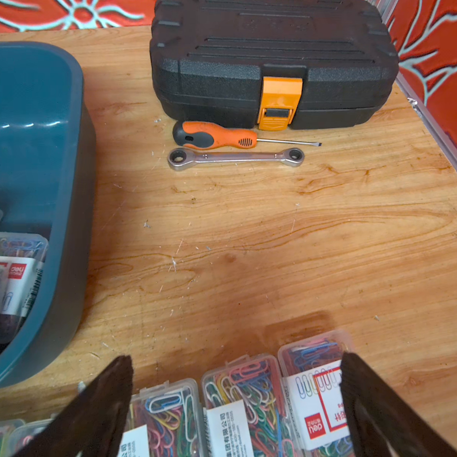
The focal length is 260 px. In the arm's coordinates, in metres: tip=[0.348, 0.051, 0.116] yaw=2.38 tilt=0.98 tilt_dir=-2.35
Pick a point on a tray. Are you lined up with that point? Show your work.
Tray: pixel (69, 198)
Going straight down, the gripper lands at: (234, 373)
Error right in the picture ≈ -0.101 m
Error up in the picture ≈ 0.082 m
Picture right, in the arm's axes = (cos(yaw), sin(yaw)) = (cos(2.38), sin(2.38)) = (-0.724, 0.690)
Picture up, in the arm's axes = (-sin(yaw), cos(yaw)) = (-0.690, -0.724)
Move = error right × picture right + error up × picture up = -0.101 × (-0.724, 0.690) + 0.082 × (-0.690, -0.724) = (0.017, -0.129) m
Target = tip + move = (0.348, 0.051) + (0.017, -0.129) = (0.365, -0.078) m
Length of the move = √(0.017² + (-0.129)²) = 0.130 m
Lined up (within 0.02 m)? 0.130 ≥ 0.02, so no
